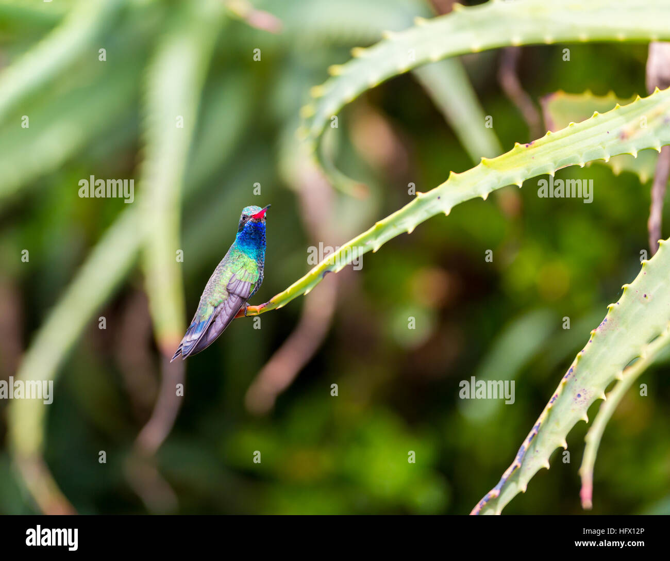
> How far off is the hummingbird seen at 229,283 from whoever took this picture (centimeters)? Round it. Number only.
44
